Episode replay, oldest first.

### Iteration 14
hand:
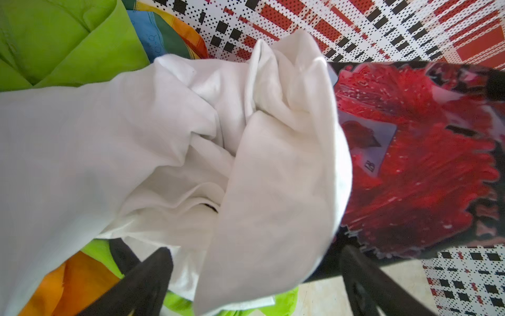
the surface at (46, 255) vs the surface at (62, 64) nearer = surface at (46, 255)
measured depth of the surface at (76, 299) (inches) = 6.3
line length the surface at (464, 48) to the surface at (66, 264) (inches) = 32.5

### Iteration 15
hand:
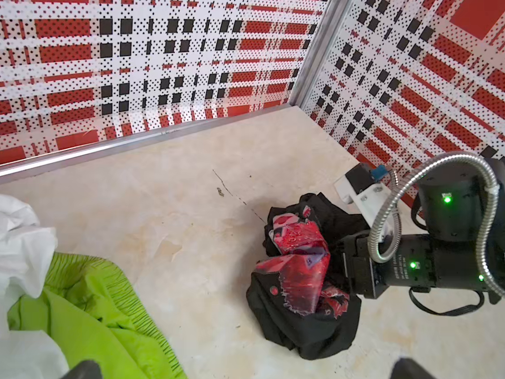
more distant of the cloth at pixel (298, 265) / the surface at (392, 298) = surface at (392, 298)
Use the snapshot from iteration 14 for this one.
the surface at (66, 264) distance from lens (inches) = 6.6
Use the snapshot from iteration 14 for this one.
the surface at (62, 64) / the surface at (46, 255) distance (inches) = 7.2
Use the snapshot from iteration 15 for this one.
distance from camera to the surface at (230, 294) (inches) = 16.1
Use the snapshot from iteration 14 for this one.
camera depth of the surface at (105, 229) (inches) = 5.5
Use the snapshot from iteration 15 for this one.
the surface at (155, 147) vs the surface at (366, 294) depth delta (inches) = 8.3
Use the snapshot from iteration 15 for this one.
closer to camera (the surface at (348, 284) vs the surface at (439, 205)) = surface at (439, 205)
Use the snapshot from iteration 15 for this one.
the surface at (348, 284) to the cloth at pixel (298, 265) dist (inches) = 2.7
